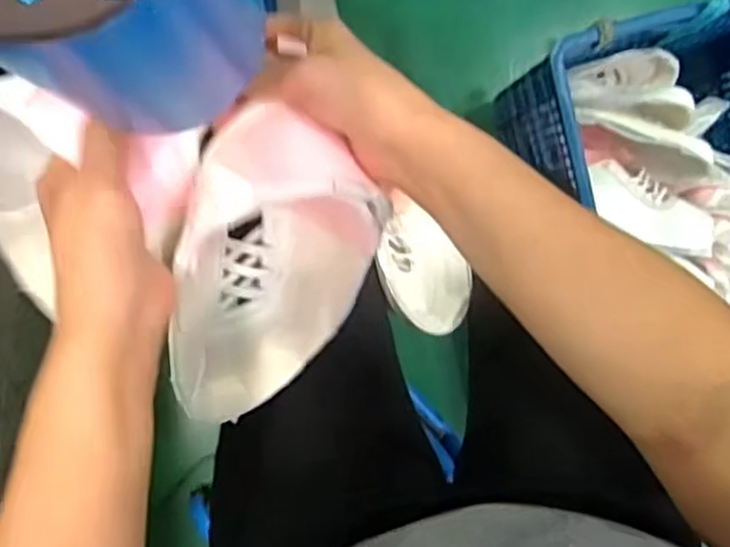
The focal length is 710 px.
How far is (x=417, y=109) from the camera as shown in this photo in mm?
359

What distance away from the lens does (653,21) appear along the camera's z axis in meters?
0.890

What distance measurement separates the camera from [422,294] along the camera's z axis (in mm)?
673

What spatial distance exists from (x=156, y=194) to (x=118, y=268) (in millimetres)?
57

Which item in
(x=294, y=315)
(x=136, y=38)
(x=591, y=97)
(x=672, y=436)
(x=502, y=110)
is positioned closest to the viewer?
(x=136, y=38)

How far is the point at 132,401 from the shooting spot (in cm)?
33.6

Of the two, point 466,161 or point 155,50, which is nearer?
point 155,50

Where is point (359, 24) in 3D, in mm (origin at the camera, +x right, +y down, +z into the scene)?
(-8, -398, 1141)

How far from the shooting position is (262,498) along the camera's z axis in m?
0.502

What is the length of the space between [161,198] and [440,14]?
33.59 inches

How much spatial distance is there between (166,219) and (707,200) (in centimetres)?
87.8

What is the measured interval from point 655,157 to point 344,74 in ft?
2.432

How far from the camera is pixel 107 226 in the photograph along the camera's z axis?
0.319m

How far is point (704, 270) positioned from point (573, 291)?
76.4 cm

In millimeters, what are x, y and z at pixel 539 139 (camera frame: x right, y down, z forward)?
(233, -179, 955)

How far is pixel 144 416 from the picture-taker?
0.346 meters

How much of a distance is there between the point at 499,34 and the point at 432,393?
0.569 meters

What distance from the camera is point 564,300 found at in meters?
0.354

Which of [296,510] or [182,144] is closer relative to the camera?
[182,144]

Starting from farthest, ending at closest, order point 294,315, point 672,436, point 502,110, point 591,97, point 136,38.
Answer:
1. point 502,110
2. point 591,97
3. point 294,315
4. point 672,436
5. point 136,38

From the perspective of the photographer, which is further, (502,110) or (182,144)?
(502,110)

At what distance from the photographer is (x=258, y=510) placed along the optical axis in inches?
19.70

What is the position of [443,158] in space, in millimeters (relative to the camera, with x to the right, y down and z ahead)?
(40, -58, 361)
